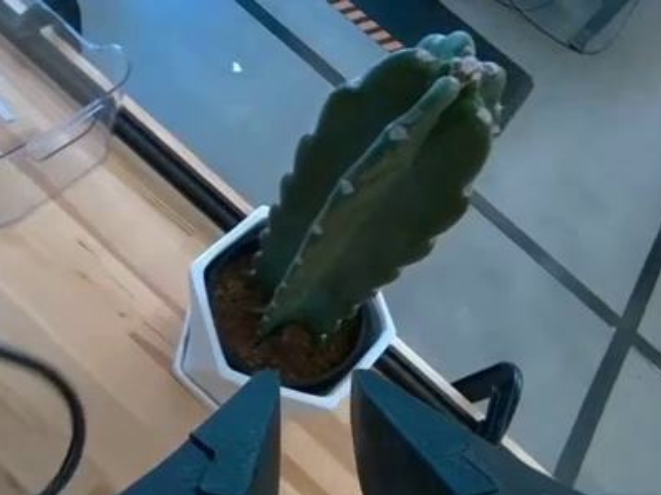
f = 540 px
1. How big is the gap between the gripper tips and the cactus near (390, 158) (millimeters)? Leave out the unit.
100
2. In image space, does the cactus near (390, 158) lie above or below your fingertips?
above
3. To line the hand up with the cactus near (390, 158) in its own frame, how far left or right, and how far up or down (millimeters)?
29 right and 37 up
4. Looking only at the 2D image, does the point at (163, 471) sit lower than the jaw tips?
yes
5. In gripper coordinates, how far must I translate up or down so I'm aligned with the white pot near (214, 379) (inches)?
4.6 down
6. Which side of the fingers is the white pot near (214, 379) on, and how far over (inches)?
1.8 left
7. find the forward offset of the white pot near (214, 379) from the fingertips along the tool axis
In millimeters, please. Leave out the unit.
215
